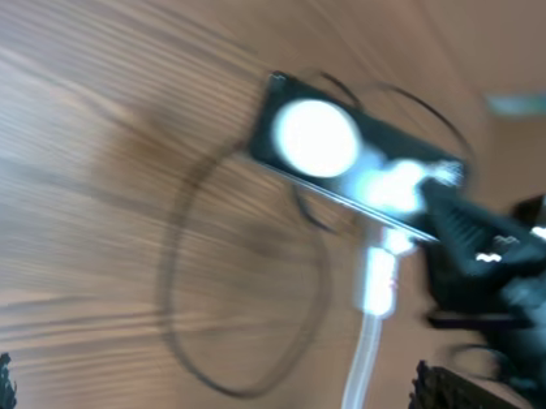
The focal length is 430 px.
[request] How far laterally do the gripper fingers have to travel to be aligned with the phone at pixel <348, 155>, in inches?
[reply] 3.6 in right
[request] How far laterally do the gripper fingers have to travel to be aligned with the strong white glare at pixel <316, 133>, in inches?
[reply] 2.6 in right
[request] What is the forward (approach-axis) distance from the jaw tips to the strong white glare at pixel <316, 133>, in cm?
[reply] 21.7 cm
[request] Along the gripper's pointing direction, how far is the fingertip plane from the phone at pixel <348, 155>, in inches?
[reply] 8.4 in
